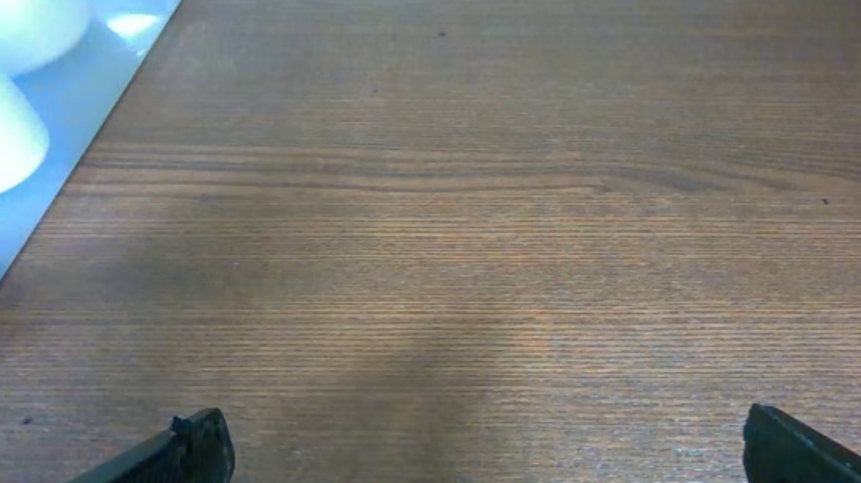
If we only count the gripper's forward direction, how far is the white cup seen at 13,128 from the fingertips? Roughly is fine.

Approximately 16 centimetres.

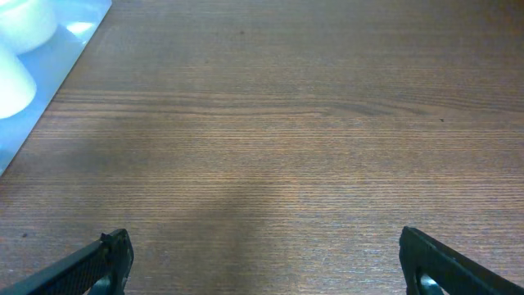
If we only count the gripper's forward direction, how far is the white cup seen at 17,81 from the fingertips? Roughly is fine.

Approximately 16 centimetres.

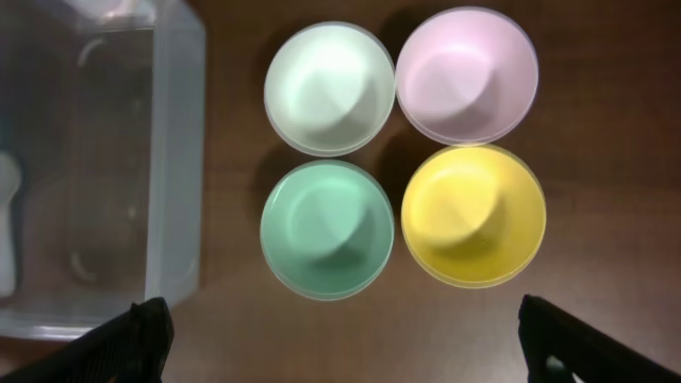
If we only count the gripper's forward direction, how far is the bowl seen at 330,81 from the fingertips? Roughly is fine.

Approximately 30 centimetres.

